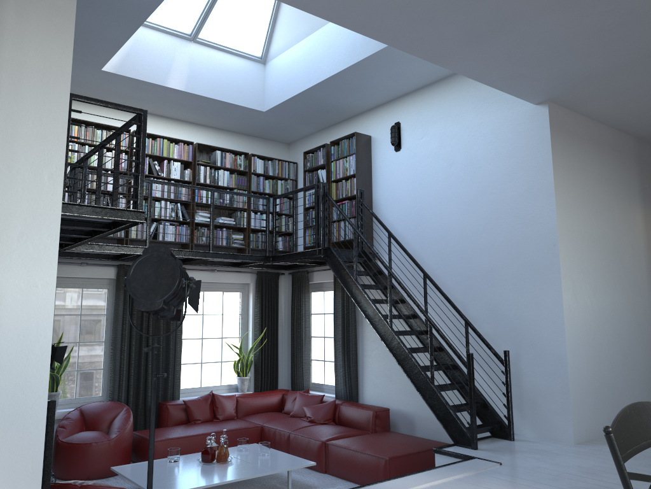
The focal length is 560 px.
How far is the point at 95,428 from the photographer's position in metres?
6.45

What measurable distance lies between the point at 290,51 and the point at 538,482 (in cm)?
577

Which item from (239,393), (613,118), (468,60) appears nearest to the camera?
(468,60)

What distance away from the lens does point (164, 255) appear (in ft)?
10.4

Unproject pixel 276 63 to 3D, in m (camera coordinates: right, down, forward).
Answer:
(-0.68, -2.18, 7.76)

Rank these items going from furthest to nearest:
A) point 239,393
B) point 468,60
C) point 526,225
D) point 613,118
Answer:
point 239,393
point 613,118
point 526,225
point 468,60

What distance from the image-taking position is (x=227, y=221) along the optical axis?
8.21 m

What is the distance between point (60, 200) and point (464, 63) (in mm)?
3510

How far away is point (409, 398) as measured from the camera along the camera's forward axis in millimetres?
6759

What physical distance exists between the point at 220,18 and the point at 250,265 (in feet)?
11.6

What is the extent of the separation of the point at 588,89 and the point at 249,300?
548 centimetres

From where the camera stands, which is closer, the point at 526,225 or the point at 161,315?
the point at 161,315

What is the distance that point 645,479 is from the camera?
129 centimetres

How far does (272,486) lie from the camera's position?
5.73m

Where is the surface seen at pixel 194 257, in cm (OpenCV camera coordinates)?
(-163, 45, 704)

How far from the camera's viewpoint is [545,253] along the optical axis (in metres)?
5.56

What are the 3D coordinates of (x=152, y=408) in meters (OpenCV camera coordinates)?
(-0.94, 1.02, 3.08)

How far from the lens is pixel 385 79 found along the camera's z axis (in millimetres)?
6841

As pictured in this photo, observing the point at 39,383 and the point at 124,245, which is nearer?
the point at 39,383

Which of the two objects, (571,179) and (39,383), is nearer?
(39,383)

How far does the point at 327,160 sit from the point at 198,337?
314 centimetres

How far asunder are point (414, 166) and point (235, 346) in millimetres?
3744

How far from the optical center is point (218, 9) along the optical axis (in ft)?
23.3
